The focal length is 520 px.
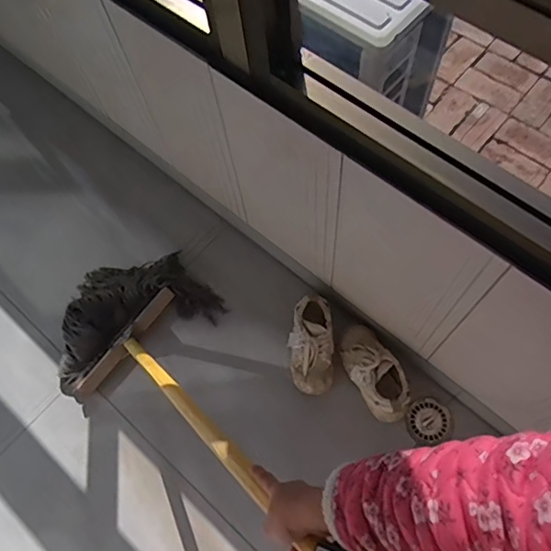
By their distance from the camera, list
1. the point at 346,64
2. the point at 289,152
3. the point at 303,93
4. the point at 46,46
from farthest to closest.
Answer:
1. the point at 46,46
2. the point at 346,64
3. the point at 289,152
4. the point at 303,93

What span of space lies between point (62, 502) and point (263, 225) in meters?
0.90

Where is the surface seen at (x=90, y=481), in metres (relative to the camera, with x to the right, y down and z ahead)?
(-0.486, 0.542, 1.356)

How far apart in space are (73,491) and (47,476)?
0.280 ft

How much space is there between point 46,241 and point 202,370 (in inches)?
25.71

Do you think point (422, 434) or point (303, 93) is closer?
point (303, 93)

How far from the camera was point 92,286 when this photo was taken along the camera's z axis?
1.55 meters

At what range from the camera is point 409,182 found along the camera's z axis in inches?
31.13

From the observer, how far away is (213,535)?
1272 millimetres

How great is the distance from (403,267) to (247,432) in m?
0.73

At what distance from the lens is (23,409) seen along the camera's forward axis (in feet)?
4.71

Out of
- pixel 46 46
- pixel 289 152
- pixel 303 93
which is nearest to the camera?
pixel 303 93

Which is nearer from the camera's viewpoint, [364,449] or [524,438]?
[524,438]

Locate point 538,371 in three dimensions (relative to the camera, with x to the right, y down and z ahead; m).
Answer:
(0.473, 0.173, 0.928)

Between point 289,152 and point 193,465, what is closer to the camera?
point 289,152

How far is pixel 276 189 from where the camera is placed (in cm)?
116.5

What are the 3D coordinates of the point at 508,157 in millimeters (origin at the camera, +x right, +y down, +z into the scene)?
(923, -468, 2046)

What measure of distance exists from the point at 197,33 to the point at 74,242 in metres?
0.90

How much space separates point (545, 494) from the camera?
300 millimetres

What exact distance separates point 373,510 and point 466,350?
71.9cm

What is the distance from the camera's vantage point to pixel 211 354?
1.48 m

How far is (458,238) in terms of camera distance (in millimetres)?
788

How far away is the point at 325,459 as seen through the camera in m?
1.41
